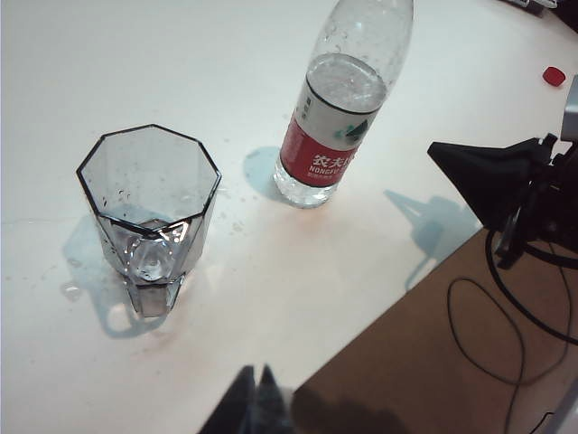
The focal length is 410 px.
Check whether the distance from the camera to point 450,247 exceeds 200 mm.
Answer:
yes
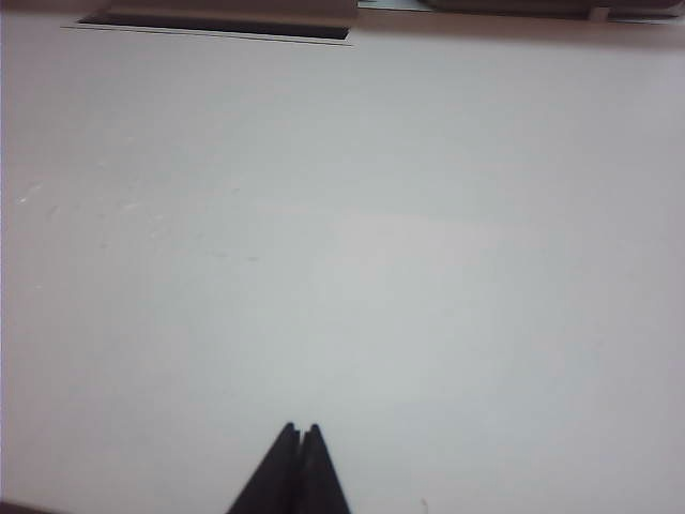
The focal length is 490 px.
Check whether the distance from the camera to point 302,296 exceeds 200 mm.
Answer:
yes
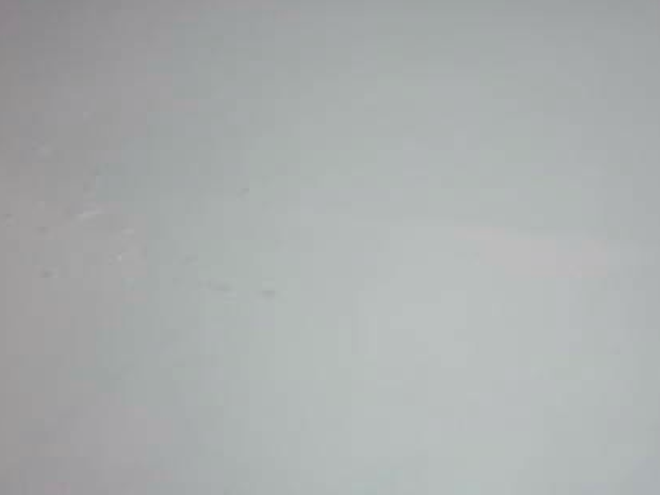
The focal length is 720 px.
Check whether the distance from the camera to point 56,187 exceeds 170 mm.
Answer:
yes
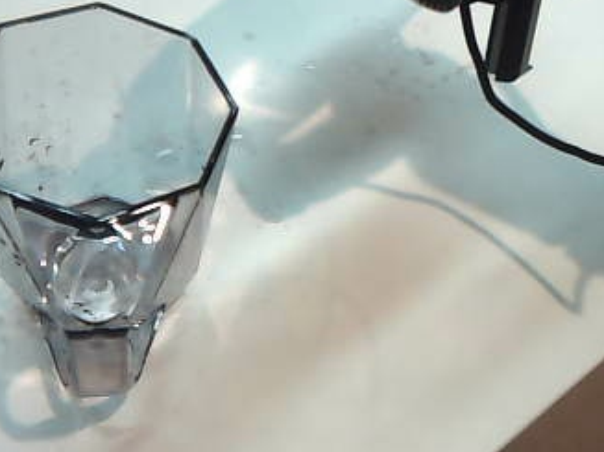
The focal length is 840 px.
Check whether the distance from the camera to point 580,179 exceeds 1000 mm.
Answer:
no
